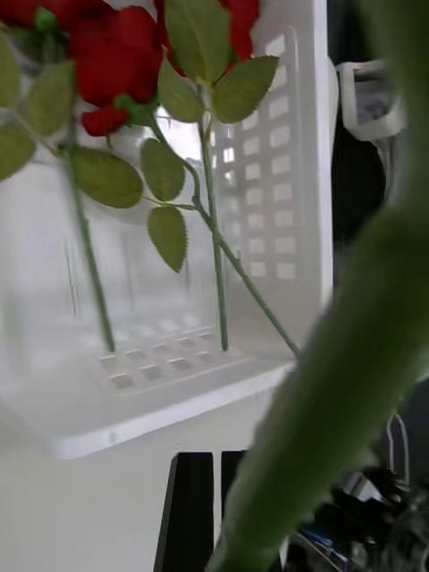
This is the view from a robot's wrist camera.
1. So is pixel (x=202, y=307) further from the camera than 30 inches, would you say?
no
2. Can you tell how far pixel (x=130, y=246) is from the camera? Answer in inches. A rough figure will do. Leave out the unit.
13
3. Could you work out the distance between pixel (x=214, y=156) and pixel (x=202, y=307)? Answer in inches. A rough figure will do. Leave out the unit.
6
